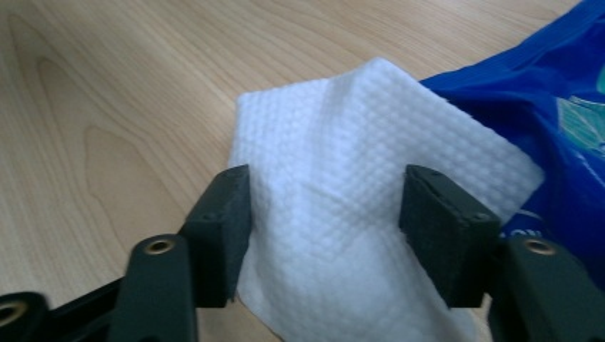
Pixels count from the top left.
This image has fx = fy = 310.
Along the optical axis, the spot at <261, 39> lies beyond the blue wet-wipe pack at pixel <557, 128> by 3.0 inches.
The distance from the white wet wipe at pixel <357, 207> to the blue wet-wipe pack at pixel <557, 128> is 2.3 inches.
Relative to the spot at <441, 265>, the spot at <512, 44> is further back by 3.4 inches.
In terms of distance to the camera, between the spot at <243, 64> and the white wet wipe at pixel <357, 207> the larger belongs to the spot at <243, 64>.
As the crow flies, the spot at <261, 39> to the spot at <243, 64> is 0.8 inches.
The distance between the lens and the spot at <517, 215> is 3.3 inches.
